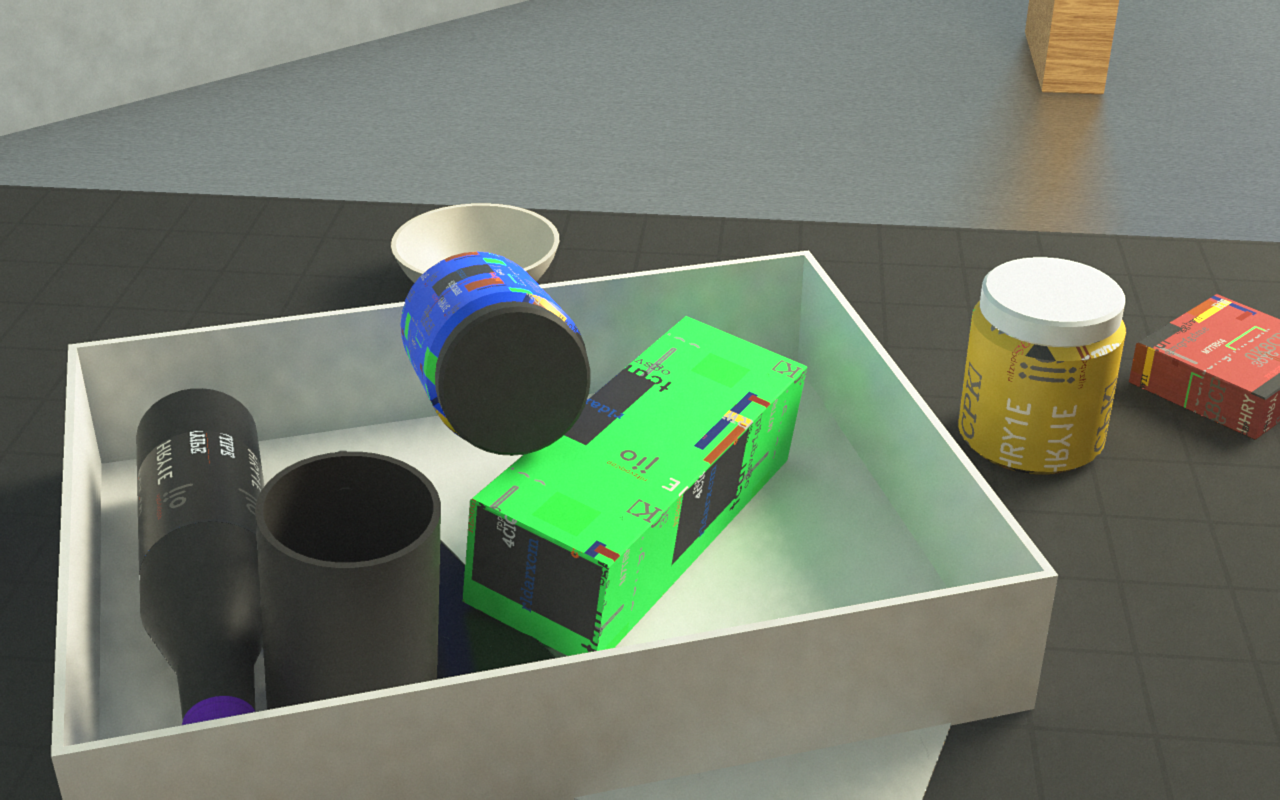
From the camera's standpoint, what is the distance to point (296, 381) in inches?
34.54

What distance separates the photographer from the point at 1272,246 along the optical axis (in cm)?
109.2

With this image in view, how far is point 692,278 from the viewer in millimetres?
909

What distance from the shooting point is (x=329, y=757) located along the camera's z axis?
62.8 cm

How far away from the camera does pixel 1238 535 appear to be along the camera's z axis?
0.827 meters

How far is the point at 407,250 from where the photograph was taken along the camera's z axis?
103.5 cm

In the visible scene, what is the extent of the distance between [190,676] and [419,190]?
240.1 centimetres

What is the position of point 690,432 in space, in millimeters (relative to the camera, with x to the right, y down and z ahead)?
(24, 15, 781)

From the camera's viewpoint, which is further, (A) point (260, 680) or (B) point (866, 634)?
(A) point (260, 680)

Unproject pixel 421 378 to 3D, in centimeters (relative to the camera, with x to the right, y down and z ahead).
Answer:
(-10.2, -1.0, 76.4)

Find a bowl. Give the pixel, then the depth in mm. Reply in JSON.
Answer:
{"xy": [476, 234], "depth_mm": 1066}

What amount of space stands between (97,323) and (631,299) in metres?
0.341

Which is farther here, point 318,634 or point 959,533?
point 959,533

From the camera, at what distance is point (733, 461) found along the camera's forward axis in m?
0.793

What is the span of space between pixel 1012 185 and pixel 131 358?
7.926 feet

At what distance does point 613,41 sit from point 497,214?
2.678m

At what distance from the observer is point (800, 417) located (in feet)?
2.990

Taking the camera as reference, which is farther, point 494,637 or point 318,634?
point 494,637
